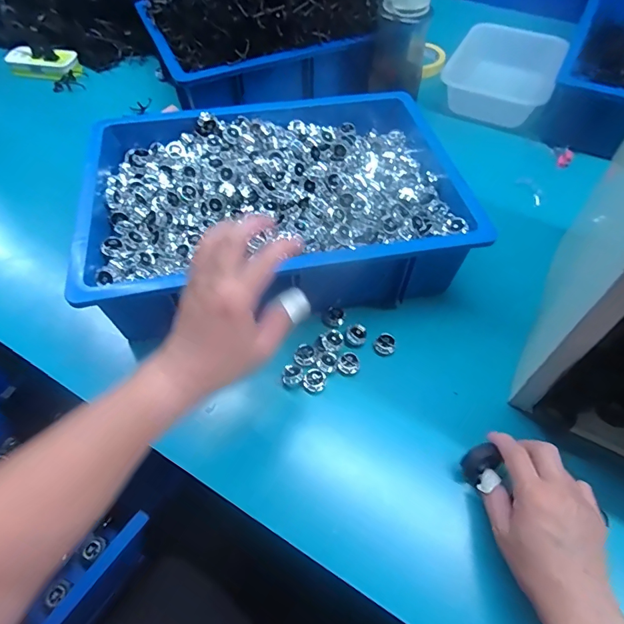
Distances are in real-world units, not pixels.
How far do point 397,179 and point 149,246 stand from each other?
0.331m

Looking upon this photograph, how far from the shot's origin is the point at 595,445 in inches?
16.84

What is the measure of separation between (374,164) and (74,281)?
41.1 centimetres

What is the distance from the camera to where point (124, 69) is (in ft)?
3.001

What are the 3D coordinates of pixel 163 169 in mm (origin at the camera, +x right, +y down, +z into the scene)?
(-207, -199, 591)

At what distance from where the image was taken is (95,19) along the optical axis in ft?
3.242

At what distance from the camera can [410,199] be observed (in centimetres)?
56.0

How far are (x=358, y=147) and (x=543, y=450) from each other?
0.441m

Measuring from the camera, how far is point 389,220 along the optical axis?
54.4 cm

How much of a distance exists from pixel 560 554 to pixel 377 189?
17.48 inches

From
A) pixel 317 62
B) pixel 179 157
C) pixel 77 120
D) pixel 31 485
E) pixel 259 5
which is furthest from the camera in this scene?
pixel 77 120

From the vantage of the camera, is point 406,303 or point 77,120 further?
point 77,120

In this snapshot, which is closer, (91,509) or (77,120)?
(91,509)

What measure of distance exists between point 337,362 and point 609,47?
0.999 meters

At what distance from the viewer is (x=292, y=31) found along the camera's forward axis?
0.710m

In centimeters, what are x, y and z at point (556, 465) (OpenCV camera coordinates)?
(21.1, 13.2, 36.7)

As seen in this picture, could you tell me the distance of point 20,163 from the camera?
794 millimetres

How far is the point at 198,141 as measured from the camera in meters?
0.590

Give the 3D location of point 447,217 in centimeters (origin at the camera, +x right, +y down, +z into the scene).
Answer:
(16.2, -11.4, 50.9)

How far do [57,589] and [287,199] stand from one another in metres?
0.598

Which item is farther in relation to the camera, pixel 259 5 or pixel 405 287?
pixel 259 5

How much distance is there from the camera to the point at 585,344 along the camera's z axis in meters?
0.354

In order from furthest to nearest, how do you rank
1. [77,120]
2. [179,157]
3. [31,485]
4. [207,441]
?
[77,120], [179,157], [207,441], [31,485]
